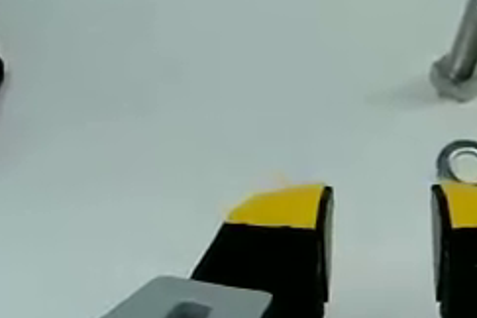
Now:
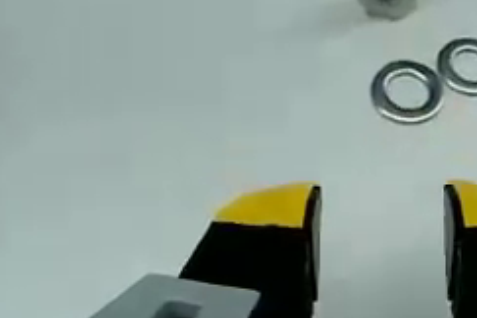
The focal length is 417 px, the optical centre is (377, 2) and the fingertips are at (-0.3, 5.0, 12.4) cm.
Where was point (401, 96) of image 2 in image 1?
[463, 172]
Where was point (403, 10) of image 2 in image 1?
[470, 94]
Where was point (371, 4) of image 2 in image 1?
[443, 86]
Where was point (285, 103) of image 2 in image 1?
[355, 163]
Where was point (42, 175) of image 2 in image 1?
[92, 179]
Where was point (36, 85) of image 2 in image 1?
[101, 95]
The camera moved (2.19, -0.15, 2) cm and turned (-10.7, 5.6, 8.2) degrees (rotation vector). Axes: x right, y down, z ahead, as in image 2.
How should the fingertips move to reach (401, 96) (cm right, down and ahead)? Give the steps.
In image 1: (463, 172)
Lens distortion: too large to triangulate
Depth ≈ 20.0 cm
Right of the camera = (x − centre x) × depth / focal length = (401 − 377) × 20.0 / 417 = 1.2 cm
Down from the camera = (y − centre y) × depth / focal length = (96 − 2) × 20.0 / 417 = 4.5 cm
Offset = (right, down, depth) − fingertips = (1.2, 4.5, 20.0) − (-0.3, 5.0, 12.4) = (1.5, -0.5, 7.6) cm
If I closed now, would that point be between the fingertips? no
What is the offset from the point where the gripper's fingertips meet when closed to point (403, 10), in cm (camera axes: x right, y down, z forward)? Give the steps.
In image 1: (470, 94)
Lens distortion: too large to triangulate
Depth ≈ 23.6 cm
Right of the camera = (x − centre x) × depth / focal length = (403 − 377) × 23.6 / 417 = 1.5 cm
Down from the camera = (y − centre y) × depth / focal length = (10 − 2) × 23.6 / 417 = 0.5 cm
Offset = (right, down, depth) − fingertips = (1.5, 0.5, 23.6) − (-0.3, 5.0, 12.4) = (1.8, -4.5, 11.2) cm
If I closed now, would that point be between the fingertips? no
